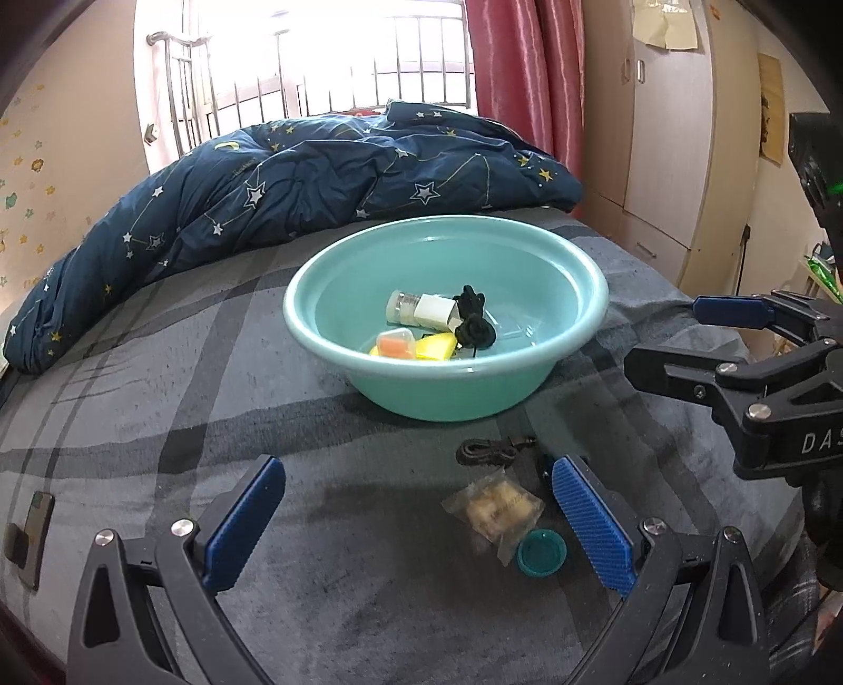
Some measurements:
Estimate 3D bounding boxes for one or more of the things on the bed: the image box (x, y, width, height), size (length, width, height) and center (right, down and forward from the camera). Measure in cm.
1. clear plastic food bag: [442, 468, 102, 97]; [5.8, 4.2, 1.7]; [4.9, 10.5, 17.9] cm
2. black cable: [456, 437, 80, 30]; [6.1, 1.7, 1.7]; [5.5, 7.6, 21.3] cm

